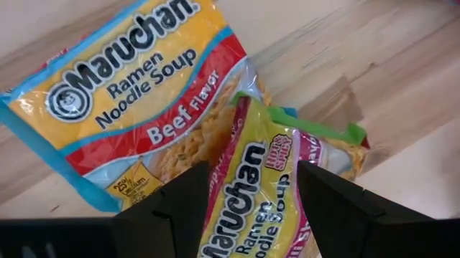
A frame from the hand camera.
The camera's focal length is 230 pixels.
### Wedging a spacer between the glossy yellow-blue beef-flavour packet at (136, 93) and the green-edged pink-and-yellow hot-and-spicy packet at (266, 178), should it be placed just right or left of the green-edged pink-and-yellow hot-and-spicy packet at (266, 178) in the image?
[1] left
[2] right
1

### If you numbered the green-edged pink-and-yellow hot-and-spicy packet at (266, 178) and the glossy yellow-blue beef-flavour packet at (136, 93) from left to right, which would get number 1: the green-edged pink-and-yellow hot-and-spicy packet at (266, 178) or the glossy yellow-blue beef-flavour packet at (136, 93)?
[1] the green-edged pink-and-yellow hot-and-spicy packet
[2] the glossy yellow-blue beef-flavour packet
2

